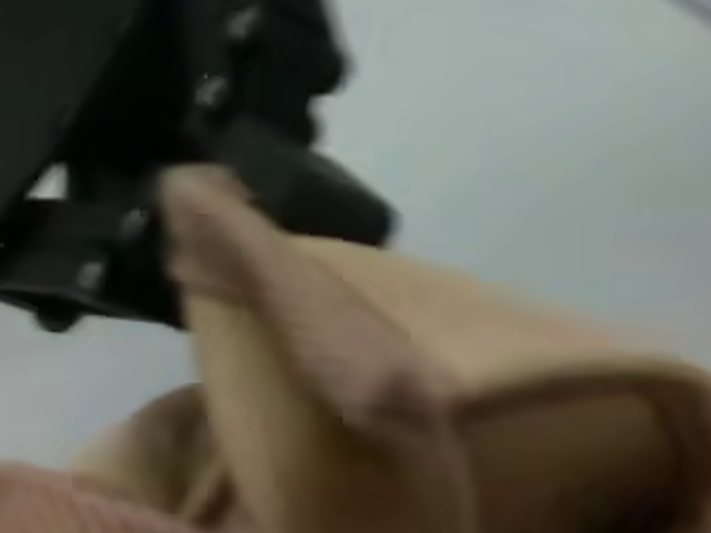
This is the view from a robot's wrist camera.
- the surface at column 11, row 201 / the surface at column 187, row 11 distance: 3.8 cm
- the surface at column 11, row 201 camera range: 18.6 cm
- the surface at column 673, row 328 distance to camera: 55.2 cm
- the surface at column 362, row 43 z-depth: 75.5 cm
